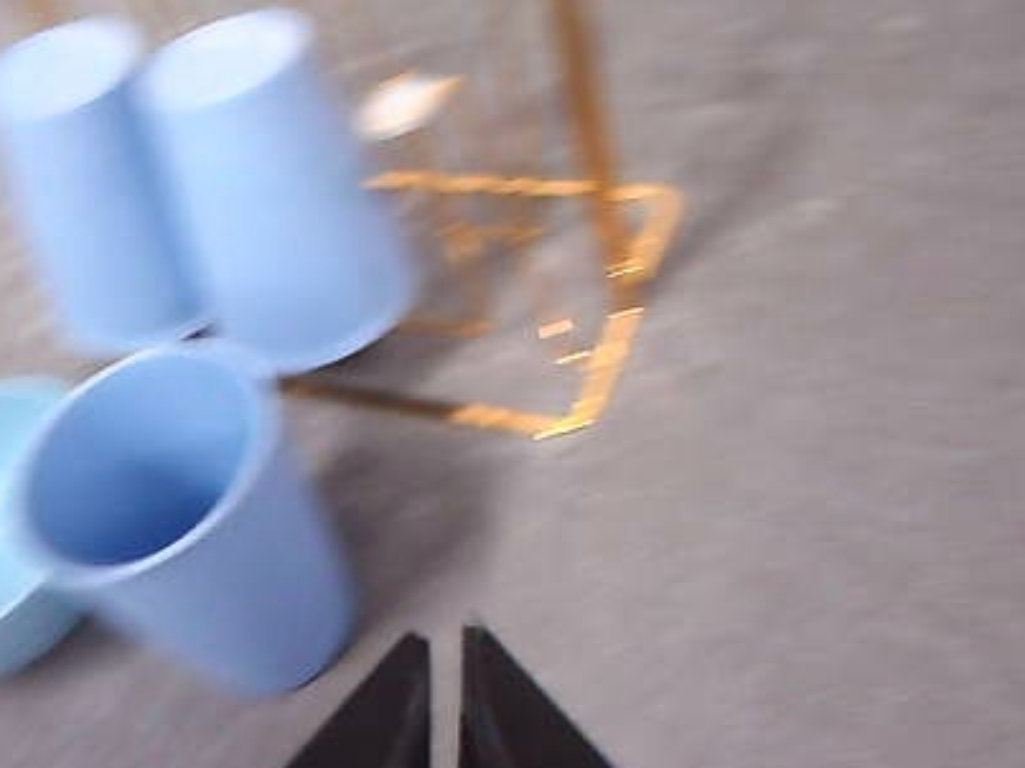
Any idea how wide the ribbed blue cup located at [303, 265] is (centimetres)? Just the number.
6.7
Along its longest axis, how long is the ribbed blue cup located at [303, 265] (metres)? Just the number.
0.126
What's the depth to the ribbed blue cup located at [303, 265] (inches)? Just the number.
16.0
